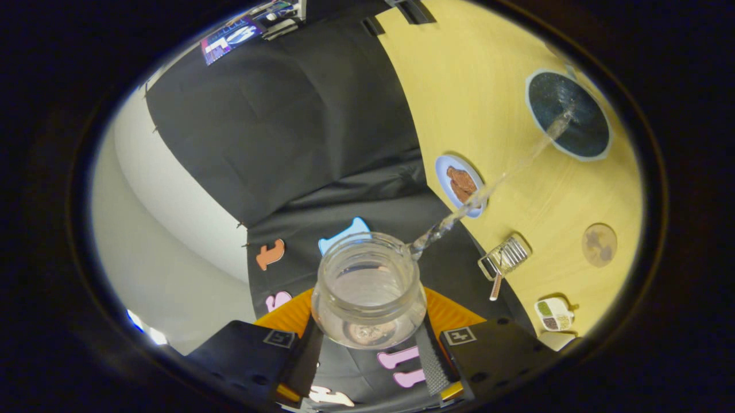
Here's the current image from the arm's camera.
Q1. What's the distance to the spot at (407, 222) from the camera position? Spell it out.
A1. eighty-one centimetres

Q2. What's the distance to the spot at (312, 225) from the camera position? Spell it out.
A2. one hundred seven centimetres

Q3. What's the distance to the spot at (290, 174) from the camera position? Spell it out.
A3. one hundred seventeen centimetres

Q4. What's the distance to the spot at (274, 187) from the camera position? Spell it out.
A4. one hundred twenty-three centimetres

